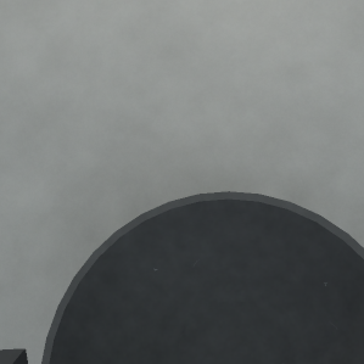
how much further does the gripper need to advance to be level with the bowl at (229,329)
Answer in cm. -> 7.8
